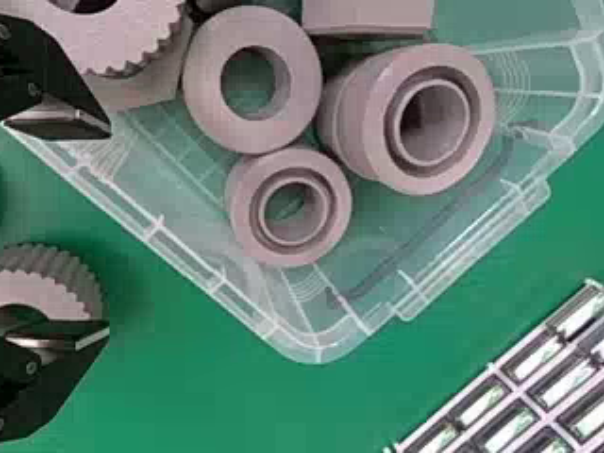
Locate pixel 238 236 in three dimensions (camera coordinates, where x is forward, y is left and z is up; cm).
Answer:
(31.5, 4.9, -0.8)

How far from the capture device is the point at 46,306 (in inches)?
11.66

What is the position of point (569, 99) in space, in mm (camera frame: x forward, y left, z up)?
(275, -176, 84)

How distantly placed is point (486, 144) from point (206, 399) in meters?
0.361

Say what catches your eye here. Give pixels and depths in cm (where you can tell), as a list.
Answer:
- smaller collar (289, 206): 37.5 cm
- toothed ring (63, 274)

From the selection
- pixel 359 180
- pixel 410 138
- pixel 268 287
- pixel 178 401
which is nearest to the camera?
pixel 268 287

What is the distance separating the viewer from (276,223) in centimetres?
36.6

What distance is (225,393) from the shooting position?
43.2 cm

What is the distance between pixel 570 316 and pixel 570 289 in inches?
1.76

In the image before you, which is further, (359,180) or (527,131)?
(359,180)

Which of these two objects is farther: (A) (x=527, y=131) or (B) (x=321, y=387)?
(B) (x=321, y=387)

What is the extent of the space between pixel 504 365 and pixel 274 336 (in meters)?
0.384

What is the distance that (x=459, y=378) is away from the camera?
525 millimetres

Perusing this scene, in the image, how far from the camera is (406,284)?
27.4 centimetres

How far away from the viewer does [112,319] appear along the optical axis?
0.369 metres

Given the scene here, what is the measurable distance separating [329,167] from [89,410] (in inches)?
13.19

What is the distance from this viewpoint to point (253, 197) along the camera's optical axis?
311 millimetres

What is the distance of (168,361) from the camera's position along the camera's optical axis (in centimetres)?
39.9
